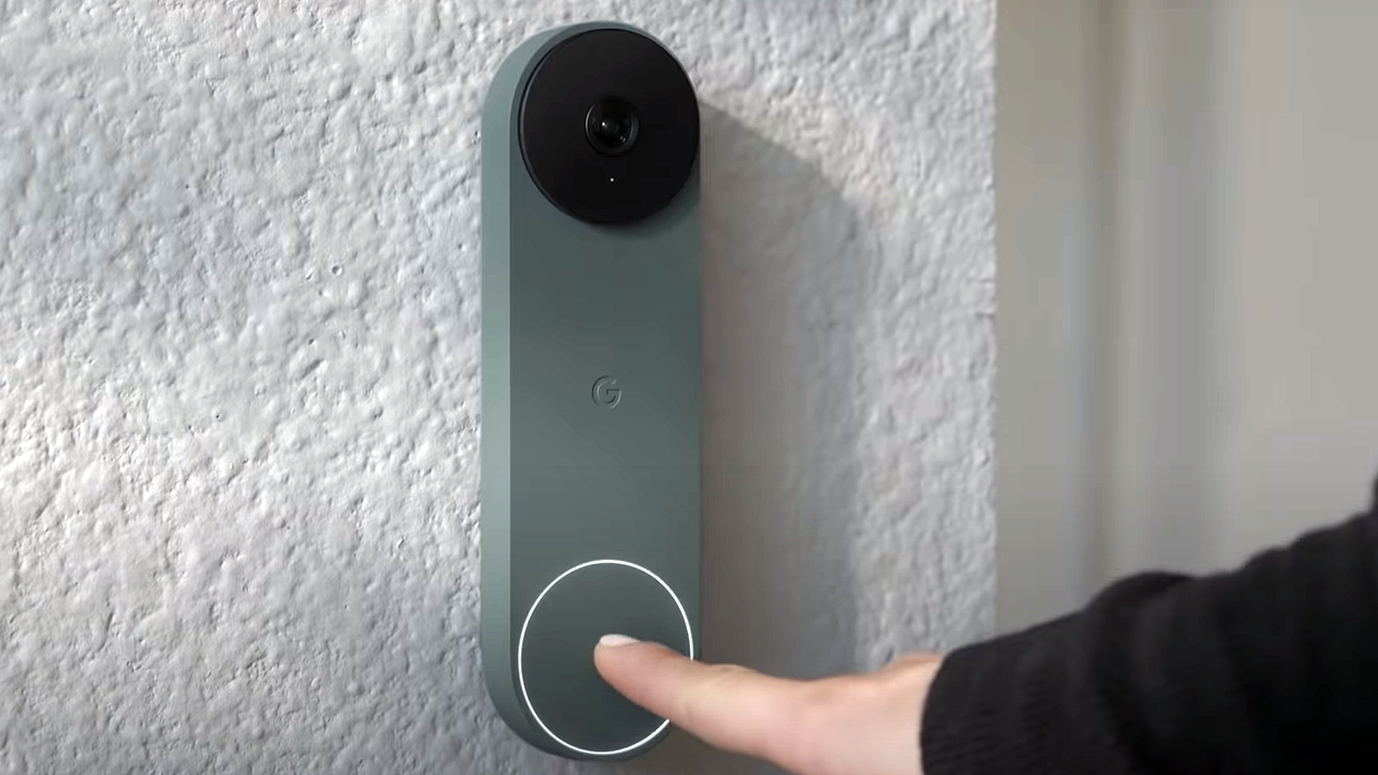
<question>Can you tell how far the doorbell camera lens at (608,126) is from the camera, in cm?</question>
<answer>39.0 cm</answer>
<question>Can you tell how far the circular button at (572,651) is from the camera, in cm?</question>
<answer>38.9 cm</answer>
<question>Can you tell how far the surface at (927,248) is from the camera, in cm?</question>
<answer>44.2 cm</answer>
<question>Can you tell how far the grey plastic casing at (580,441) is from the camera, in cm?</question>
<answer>39.2 cm</answer>
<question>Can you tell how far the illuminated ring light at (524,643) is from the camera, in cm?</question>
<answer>38.5 cm</answer>
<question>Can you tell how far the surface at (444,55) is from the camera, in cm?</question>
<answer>39.7 cm</answer>
